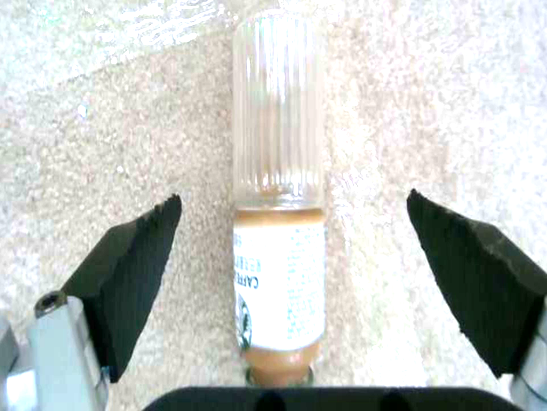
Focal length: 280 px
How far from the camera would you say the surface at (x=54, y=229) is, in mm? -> 161
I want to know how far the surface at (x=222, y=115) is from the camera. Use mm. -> 186
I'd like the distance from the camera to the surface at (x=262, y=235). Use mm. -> 143
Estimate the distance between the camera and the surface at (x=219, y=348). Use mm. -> 185
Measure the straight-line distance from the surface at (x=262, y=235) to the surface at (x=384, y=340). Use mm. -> 138
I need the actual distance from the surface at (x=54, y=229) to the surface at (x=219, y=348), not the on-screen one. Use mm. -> 112
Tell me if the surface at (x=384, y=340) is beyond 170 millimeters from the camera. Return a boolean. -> true
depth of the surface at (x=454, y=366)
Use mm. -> 236
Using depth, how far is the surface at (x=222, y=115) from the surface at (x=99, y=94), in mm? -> 73
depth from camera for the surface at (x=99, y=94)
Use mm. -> 167
